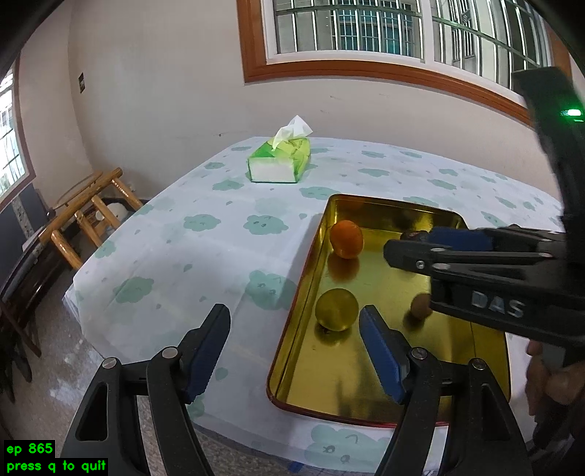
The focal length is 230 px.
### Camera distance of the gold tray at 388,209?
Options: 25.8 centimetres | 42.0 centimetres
25.8 centimetres

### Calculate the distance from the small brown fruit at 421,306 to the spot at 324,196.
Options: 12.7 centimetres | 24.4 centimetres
24.4 centimetres

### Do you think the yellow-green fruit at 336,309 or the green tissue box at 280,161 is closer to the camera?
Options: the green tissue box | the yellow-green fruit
the yellow-green fruit

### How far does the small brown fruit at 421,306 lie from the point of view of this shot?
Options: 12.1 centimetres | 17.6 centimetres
17.6 centimetres

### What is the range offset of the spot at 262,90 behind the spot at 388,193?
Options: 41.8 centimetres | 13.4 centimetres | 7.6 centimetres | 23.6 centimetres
41.8 centimetres

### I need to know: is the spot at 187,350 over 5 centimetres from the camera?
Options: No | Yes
Yes

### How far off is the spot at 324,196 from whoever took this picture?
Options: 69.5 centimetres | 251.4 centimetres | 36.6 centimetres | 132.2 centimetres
36.6 centimetres

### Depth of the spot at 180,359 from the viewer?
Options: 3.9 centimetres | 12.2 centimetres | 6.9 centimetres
6.9 centimetres

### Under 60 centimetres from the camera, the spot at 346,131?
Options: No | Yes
No

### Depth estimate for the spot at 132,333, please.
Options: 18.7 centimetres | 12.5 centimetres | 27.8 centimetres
18.7 centimetres

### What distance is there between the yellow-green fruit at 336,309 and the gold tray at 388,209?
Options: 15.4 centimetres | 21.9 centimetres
15.4 centimetres

